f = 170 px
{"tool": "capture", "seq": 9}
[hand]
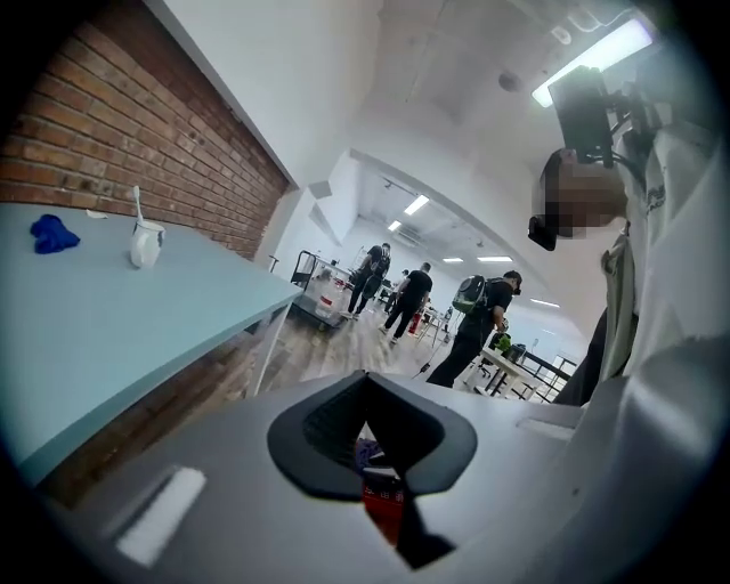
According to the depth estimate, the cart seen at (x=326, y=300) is 2.17 m from the camera.
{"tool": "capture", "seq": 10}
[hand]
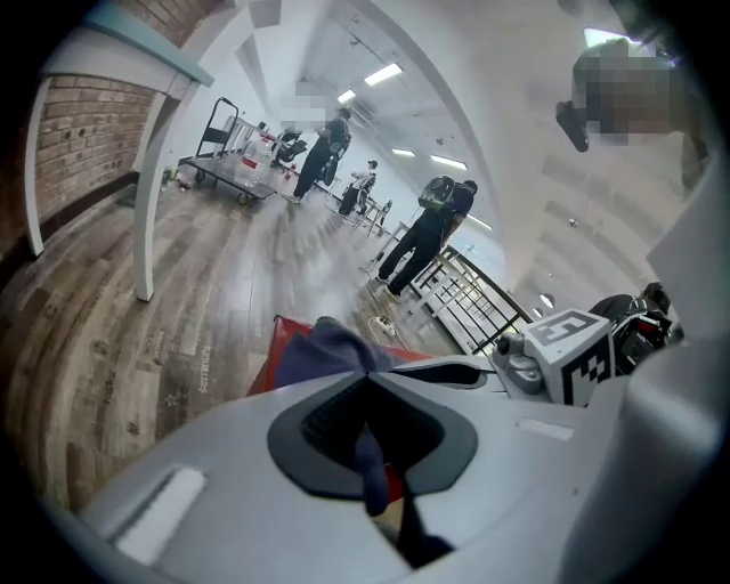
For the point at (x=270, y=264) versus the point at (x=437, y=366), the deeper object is the point at (x=270, y=264).
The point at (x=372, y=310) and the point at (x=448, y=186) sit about 1.51 m from each other.
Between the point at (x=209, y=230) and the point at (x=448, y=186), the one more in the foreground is the point at (x=209, y=230).
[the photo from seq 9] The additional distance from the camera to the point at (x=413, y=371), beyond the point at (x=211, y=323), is 2.04 m.
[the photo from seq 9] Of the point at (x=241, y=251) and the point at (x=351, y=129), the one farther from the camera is the point at (x=351, y=129).
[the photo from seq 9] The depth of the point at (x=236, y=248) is 1.27 m.
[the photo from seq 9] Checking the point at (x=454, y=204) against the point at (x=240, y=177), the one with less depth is the point at (x=240, y=177).
